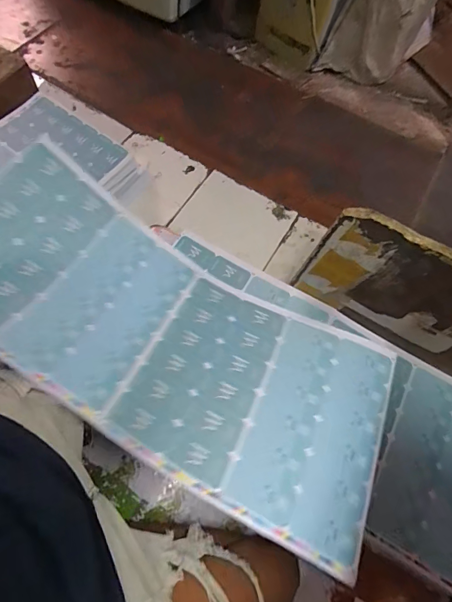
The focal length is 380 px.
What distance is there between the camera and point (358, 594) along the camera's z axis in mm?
762

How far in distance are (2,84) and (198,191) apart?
0.636 meters

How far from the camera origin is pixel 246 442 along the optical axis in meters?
0.612

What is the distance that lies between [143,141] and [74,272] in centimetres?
70.8

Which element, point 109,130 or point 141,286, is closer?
point 141,286

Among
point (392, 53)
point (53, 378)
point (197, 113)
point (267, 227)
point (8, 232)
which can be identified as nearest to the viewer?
point (53, 378)

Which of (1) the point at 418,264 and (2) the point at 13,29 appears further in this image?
(2) the point at 13,29

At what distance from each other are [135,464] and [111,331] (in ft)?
0.948

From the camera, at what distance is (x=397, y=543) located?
76.2cm

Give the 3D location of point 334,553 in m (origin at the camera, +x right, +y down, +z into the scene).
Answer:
(0.139, 0.330, 0.553)

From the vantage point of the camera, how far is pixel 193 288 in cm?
75.1

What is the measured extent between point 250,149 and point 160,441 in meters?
1.189

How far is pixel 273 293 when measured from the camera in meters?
0.895

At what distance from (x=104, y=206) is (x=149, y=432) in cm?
42.1

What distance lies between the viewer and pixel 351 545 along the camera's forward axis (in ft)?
1.843

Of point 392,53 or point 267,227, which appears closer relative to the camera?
point 267,227

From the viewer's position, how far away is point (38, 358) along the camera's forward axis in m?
0.559

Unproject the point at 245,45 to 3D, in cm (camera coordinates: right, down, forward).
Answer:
(7.4, -102.1, 145.7)

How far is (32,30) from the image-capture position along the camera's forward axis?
4.275 ft

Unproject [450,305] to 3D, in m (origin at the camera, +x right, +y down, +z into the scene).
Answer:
(0.385, 0.004, 0.703)

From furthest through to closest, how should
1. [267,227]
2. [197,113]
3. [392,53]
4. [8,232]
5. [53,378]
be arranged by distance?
[197,113] > [392,53] > [267,227] > [8,232] > [53,378]

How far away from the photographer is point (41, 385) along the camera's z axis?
1.765 ft

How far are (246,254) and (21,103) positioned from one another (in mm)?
773
